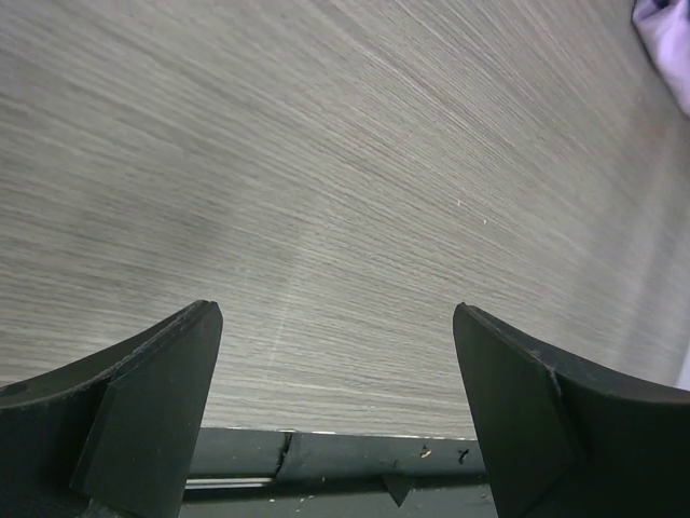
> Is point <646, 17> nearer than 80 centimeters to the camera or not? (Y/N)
Y
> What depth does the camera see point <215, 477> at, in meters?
The camera is 0.245 meters from point <215, 477>.
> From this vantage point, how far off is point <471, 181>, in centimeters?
That's 30.5 centimeters.
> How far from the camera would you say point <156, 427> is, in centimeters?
9.8 centimeters, roughly.
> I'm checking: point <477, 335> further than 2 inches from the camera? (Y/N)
Y
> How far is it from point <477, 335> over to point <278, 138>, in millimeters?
It's about 143 millimeters.
